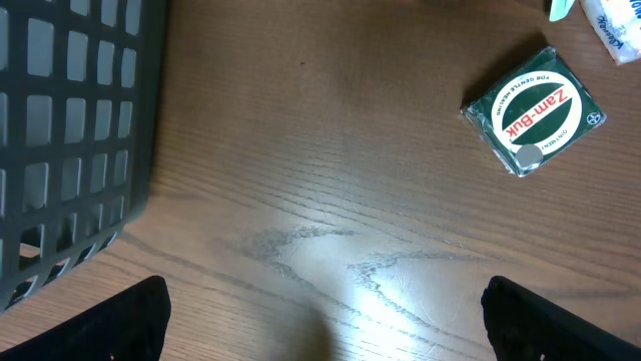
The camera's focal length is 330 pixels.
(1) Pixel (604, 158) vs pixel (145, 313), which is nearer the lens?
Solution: Pixel (145, 313) is closer to the camera.
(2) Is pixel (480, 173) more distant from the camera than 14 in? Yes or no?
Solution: no
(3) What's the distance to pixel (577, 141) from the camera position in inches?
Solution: I'd say 9.2 in.
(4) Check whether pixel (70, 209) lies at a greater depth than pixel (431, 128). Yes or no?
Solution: no
